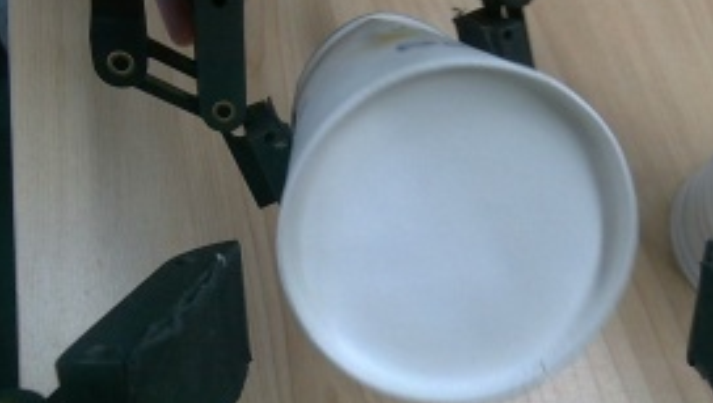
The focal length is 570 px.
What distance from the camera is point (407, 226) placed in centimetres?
9.6

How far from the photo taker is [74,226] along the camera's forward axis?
22.7 cm

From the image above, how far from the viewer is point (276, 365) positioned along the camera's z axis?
0.201 meters

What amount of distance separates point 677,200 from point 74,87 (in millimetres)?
254

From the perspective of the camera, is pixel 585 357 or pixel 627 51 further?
pixel 627 51

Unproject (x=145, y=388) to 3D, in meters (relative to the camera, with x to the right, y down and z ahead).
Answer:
(-0.024, 0.022, 0.067)

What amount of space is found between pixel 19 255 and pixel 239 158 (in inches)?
5.10

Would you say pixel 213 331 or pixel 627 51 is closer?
pixel 213 331

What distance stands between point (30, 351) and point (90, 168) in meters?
0.073

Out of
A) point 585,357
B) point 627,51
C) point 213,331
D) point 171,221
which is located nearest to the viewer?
point 213,331

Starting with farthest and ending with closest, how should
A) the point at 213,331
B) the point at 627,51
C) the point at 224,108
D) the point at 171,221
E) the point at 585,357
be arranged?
the point at 627,51
the point at 171,221
the point at 585,357
the point at 224,108
the point at 213,331

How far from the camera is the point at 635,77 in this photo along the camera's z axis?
249 mm

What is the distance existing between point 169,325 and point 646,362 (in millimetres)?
184

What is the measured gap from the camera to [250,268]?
0.714ft

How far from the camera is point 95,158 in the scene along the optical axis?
23.9cm

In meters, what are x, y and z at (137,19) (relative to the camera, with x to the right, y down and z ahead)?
(-0.045, -0.038, 0.128)

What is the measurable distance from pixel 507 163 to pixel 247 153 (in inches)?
2.67

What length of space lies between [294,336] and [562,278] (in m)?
0.127

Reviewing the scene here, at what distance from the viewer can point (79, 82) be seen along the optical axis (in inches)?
10.06

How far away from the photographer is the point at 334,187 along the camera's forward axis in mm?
94

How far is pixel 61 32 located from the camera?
267 millimetres

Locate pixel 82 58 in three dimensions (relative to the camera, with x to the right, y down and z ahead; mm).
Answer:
(-116, -61, 261)

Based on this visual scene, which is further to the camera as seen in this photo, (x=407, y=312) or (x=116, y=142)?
(x=116, y=142)
